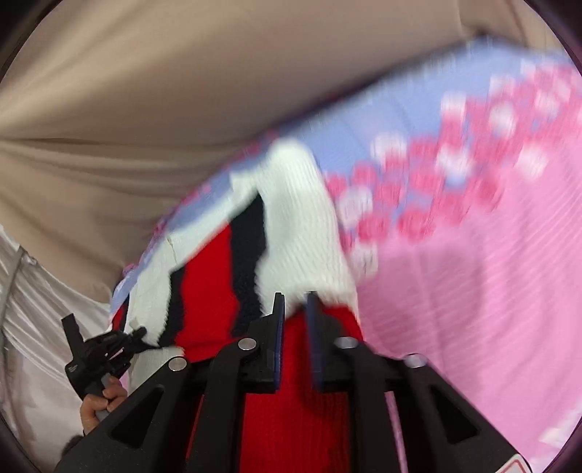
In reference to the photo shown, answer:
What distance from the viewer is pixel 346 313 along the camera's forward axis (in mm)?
135

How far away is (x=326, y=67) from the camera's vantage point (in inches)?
11.11

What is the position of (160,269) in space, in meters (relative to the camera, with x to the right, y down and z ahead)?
(-0.252, 0.050, 0.383)

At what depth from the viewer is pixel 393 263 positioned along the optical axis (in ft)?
0.527

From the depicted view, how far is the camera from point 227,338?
19.1 cm

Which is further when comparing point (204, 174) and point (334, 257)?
point (204, 174)

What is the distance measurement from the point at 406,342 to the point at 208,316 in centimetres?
19.6

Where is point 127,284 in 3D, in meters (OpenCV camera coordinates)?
(-0.539, 0.135, 0.590)

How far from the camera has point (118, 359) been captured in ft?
0.895

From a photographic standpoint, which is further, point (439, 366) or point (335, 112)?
point (335, 112)

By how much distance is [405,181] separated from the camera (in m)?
0.193

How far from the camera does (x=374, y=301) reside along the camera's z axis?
15.3cm

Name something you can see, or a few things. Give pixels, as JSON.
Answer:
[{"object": "sweater", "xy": [291, 226]}]

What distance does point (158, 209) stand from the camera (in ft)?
1.909

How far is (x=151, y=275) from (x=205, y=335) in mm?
281

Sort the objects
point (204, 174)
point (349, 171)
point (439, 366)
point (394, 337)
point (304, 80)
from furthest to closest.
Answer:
point (204, 174), point (304, 80), point (349, 171), point (394, 337), point (439, 366)

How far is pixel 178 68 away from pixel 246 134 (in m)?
0.218

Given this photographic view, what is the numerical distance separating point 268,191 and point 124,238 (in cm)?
65.0
